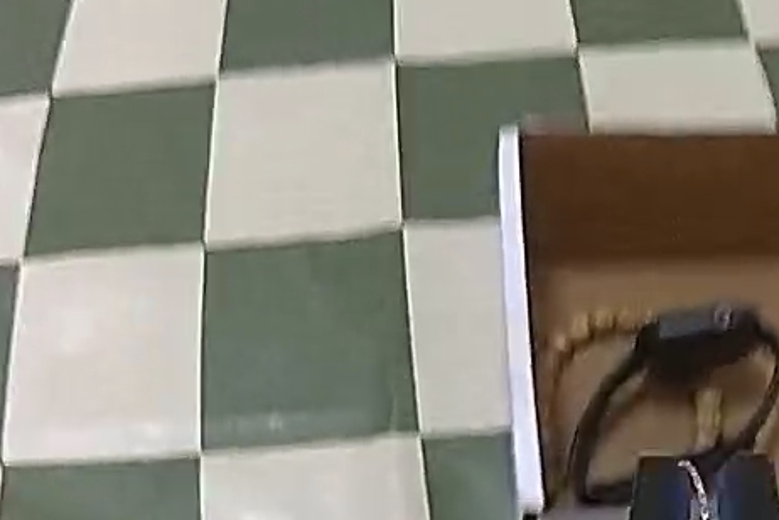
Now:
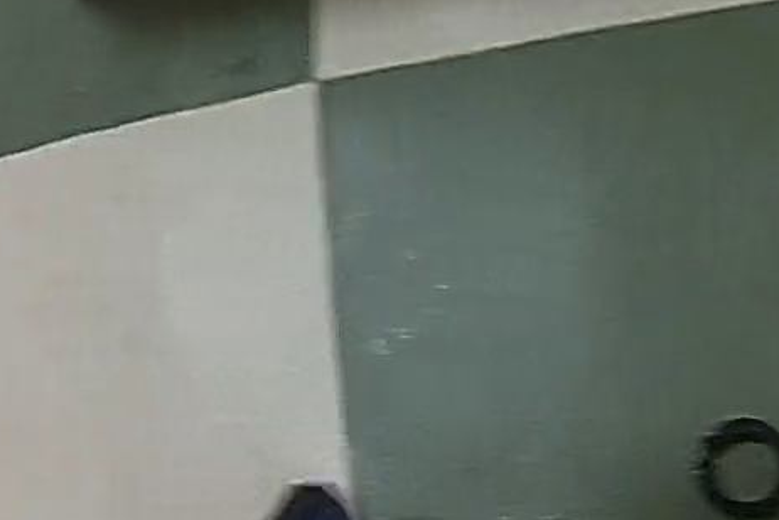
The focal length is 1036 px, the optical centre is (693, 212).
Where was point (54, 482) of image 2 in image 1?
out of view
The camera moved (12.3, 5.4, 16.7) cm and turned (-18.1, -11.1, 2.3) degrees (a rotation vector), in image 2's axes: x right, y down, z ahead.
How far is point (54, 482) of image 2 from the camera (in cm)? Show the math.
Same point in image 1: out of view, so can't triangulate
Estimated depth ~ 13.6 cm
